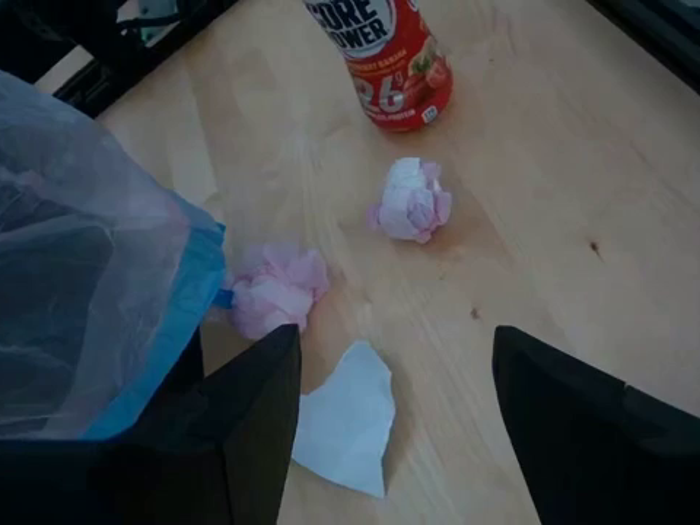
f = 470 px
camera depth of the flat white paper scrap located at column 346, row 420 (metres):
0.276
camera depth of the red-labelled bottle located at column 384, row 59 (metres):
0.301
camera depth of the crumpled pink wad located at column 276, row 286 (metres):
0.307
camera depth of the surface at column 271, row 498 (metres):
0.082
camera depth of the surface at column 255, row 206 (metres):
0.421
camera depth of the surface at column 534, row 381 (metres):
0.081
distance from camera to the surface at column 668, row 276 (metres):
0.245
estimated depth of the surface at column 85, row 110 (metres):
0.559
